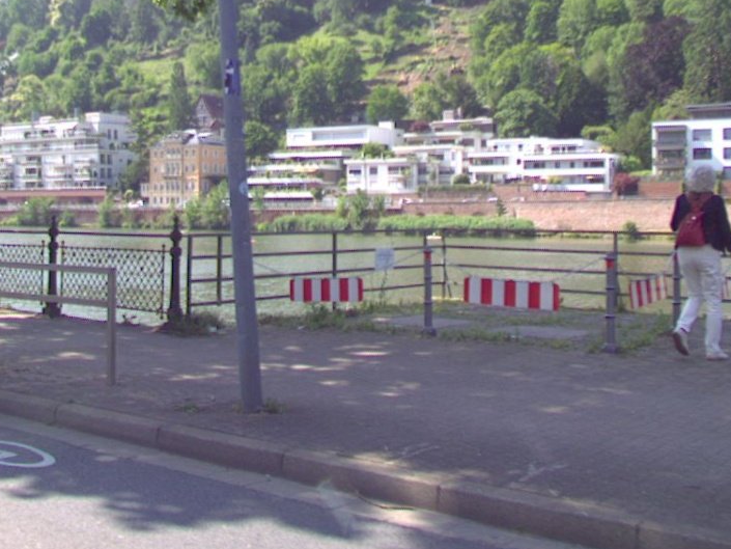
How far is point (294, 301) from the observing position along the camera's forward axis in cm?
1169

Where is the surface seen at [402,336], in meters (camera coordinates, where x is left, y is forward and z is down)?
(-0.35, 10.97, 0.62)

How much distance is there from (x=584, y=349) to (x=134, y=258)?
17.4 ft

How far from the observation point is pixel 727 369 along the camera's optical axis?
363 inches

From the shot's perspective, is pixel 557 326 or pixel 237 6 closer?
pixel 237 6

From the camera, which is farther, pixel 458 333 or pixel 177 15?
pixel 177 15

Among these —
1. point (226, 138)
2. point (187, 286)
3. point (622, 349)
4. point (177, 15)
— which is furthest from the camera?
point (177, 15)

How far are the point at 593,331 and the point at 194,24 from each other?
7.41m

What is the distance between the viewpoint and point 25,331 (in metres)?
11.9

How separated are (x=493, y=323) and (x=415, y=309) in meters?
1.62

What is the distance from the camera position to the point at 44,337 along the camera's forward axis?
1146 cm

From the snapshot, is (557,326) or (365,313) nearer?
(557,326)

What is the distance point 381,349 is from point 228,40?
13.7 ft

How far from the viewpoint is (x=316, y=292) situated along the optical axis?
37.9 ft

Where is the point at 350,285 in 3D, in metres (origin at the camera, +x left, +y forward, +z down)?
(0.19, 11.27, 0.12)

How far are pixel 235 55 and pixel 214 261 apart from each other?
5107 mm

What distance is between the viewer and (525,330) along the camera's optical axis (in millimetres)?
11851

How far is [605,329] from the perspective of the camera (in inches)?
470

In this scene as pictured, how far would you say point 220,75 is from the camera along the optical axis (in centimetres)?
691

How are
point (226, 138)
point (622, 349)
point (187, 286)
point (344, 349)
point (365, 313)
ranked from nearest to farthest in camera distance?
1. point (226, 138)
2. point (622, 349)
3. point (344, 349)
4. point (187, 286)
5. point (365, 313)

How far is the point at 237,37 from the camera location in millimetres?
7034

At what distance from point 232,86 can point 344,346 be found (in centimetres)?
444

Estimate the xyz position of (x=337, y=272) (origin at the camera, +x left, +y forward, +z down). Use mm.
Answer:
(405, 13587, -29)
